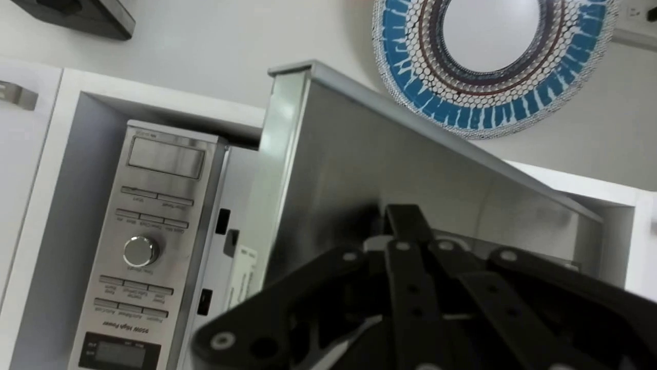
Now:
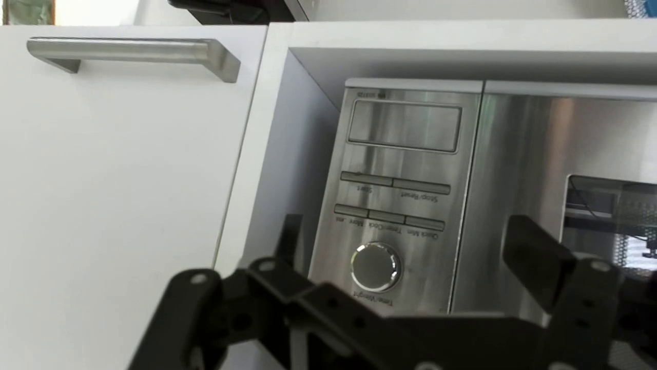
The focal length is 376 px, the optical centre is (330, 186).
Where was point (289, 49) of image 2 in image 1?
[82, 92]
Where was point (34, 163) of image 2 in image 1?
out of view
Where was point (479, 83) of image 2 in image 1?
[216, 137]
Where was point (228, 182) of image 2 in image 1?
[26, 189]
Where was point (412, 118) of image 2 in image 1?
[173, 154]
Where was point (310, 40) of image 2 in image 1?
[99, 88]
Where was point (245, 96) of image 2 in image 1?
[42, 122]
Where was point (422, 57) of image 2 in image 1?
[181, 114]
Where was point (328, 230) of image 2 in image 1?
[110, 226]
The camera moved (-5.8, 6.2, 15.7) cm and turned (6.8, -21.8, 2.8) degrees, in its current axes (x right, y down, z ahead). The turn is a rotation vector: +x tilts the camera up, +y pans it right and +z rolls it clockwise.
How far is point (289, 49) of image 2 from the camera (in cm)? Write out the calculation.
Match in image 1: (82, 92)
Lens distortion: small
Without the rotation = (82, 92) rotated by (-6.8, 21.8, -2.8) degrees = (253, 156)
Disparity in y = 156 - 49 = 107 px
Pixels from centre = 156 - 186 = -30 px
Depth = (focal length × move down - pixels from centre × move ahead) / disparity = (376 × 6.2 - (-30) × 15.7) / 107 = (2331.2 - (-471)) / 107 = 2802.2 / 107 = 26.2 cm
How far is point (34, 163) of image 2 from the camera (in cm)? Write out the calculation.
Match in image 1: out of view, so can't triangulate
Estimated depth ≈ 31.8 cm
